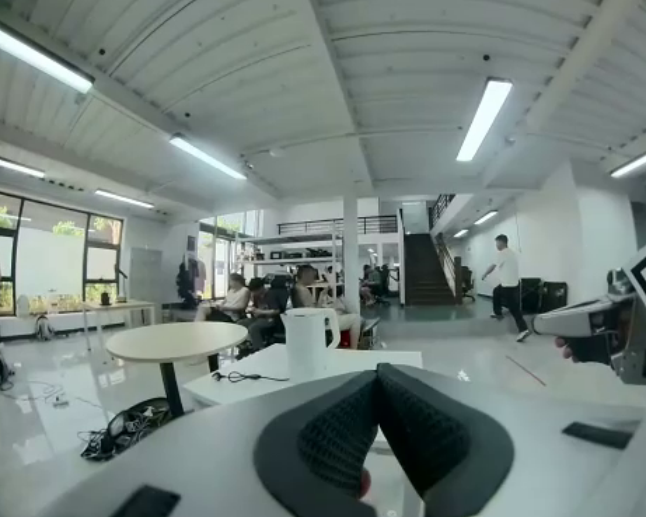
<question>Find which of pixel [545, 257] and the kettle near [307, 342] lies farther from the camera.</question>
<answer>Probably pixel [545, 257].</answer>
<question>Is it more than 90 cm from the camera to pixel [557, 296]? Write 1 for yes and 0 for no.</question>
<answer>1</answer>
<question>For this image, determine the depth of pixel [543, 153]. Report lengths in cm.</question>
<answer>Maybe 141 cm.</answer>
